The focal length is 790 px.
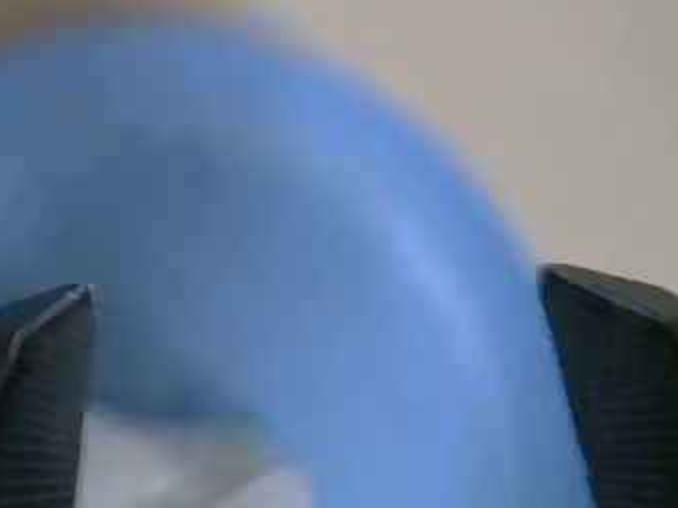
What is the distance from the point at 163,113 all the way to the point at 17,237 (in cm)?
4.2

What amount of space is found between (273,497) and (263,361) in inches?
1.15

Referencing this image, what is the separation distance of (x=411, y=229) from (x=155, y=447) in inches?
3.68

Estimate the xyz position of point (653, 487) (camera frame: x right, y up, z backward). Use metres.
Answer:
(0.030, -0.023, -0.081)

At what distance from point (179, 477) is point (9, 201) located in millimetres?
61

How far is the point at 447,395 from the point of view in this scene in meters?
0.213

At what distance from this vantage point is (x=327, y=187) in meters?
0.196

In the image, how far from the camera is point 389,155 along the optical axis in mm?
200

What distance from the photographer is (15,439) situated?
6.7cm

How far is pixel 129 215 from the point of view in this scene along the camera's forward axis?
0.513 ft

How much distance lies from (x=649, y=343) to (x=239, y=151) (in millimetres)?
115

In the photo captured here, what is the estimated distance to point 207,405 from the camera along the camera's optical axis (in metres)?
0.160

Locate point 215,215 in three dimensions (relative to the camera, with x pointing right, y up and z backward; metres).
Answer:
(-0.028, 0.009, -0.174)

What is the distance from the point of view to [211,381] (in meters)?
0.163

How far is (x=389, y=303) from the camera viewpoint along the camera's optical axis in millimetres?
208

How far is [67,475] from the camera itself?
84mm

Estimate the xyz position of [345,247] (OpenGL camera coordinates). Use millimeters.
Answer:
(1, 2, -201)
